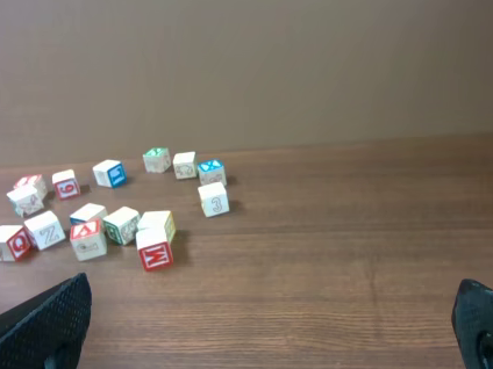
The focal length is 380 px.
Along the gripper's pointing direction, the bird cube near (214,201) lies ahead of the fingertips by 32.5 cm.
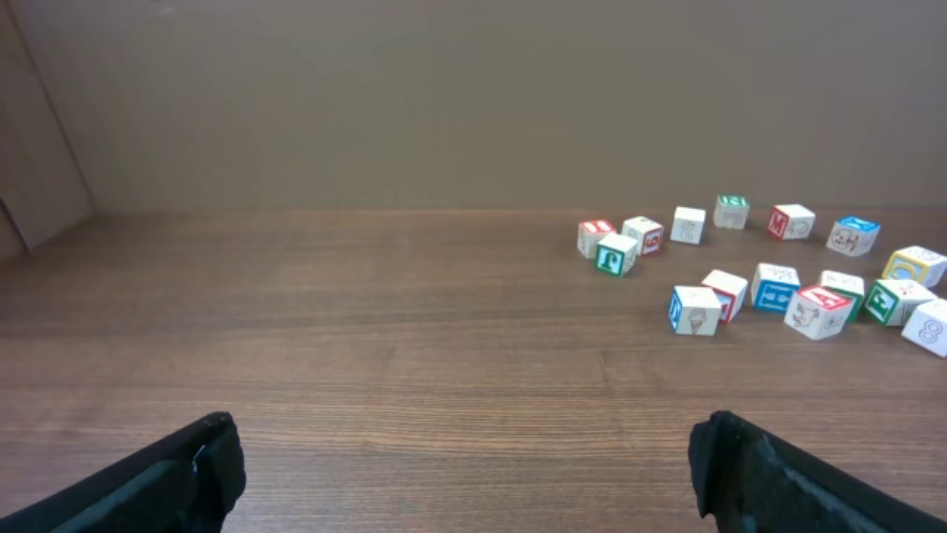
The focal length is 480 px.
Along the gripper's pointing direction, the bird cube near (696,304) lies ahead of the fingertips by 25.6 cm.
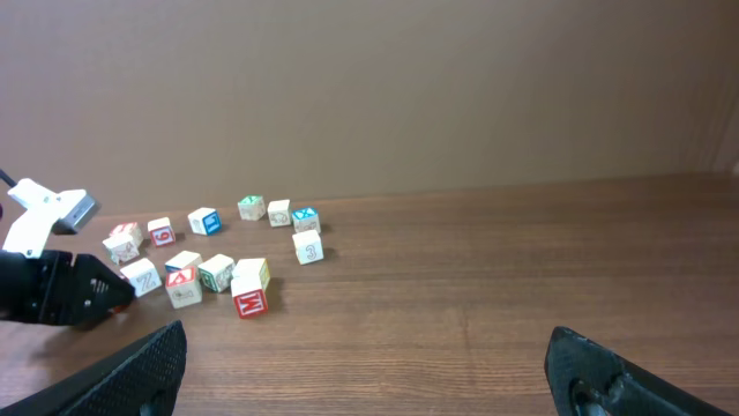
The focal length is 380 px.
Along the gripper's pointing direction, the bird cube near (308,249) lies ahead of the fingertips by 32.5 cm.
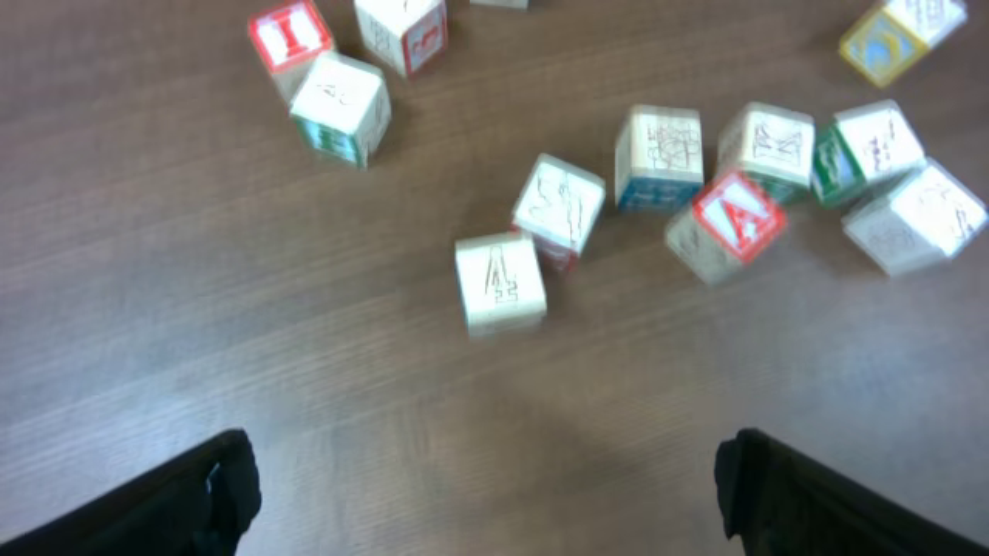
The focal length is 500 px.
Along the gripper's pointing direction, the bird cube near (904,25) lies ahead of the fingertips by 19.0 cm.
